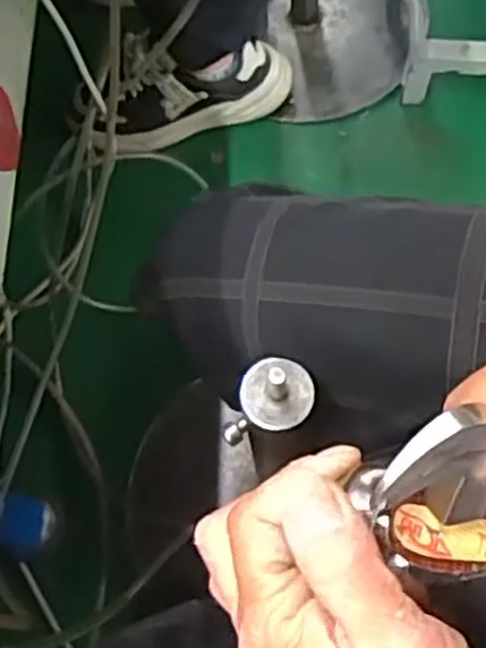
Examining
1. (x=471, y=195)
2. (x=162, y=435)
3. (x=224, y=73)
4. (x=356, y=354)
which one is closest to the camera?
(x=356, y=354)

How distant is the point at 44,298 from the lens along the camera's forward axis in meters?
0.980

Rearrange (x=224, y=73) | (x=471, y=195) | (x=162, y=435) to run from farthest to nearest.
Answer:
(x=471, y=195) > (x=224, y=73) > (x=162, y=435)

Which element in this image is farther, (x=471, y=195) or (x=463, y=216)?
(x=471, y=195)

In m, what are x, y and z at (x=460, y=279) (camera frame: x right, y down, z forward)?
(0.109, -0.022, 0.397)

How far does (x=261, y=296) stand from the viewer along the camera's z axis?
0.428 metres

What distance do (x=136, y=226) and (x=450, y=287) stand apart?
673 millimetres

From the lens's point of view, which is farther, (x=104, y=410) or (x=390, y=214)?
(x=104, y=410)

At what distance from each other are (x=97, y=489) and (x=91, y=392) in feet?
0.615

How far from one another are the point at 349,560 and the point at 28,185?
0.980 metres

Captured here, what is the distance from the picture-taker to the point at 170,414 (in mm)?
922

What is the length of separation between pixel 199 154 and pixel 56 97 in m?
0.216

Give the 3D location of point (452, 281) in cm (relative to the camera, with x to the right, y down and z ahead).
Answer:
(10.5, -2.1, 39.8)

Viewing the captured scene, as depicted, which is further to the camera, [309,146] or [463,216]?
[309,146]

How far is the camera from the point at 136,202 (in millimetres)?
1010

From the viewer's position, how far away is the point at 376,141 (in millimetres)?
1098

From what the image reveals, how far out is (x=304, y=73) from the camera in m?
1.107

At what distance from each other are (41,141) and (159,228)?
9.14 inches

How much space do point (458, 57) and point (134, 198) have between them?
1.462 feet

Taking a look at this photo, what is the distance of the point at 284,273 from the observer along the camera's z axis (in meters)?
0.427

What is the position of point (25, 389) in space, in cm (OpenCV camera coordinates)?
(-25.9, 7.8, 96.8)

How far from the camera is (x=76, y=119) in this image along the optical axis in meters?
1.063

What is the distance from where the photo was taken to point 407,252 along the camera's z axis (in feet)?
1.359
